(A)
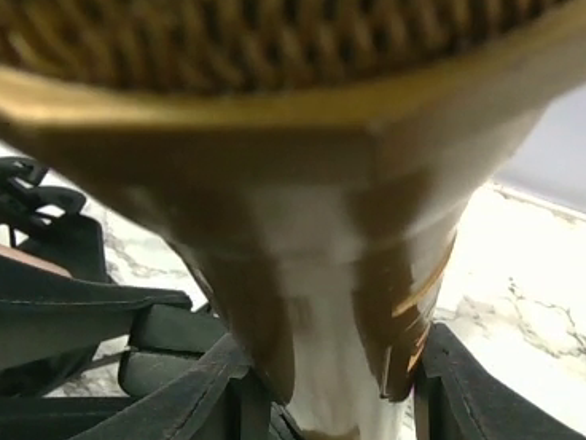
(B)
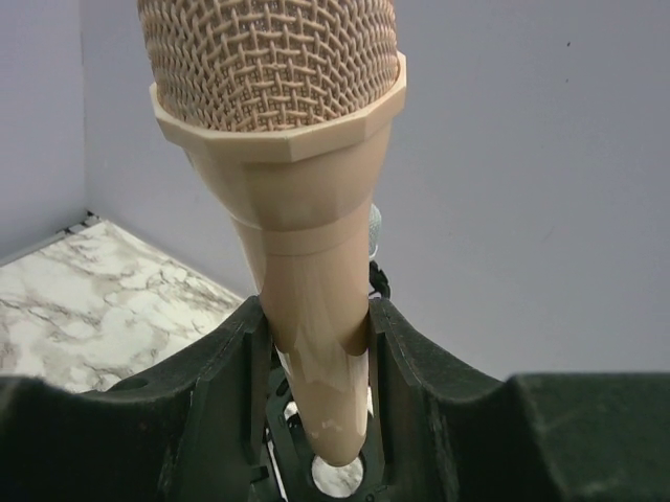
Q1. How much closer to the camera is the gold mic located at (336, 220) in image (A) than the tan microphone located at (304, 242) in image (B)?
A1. 3.1 centimeters

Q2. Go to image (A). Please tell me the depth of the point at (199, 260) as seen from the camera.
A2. approx. 7.2 centimeters

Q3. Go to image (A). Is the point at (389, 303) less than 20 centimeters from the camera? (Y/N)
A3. Y

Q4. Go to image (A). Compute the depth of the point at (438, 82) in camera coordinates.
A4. approx. 5.0 centimeters

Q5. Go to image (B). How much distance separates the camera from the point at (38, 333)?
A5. approx. 50.9 centimeters

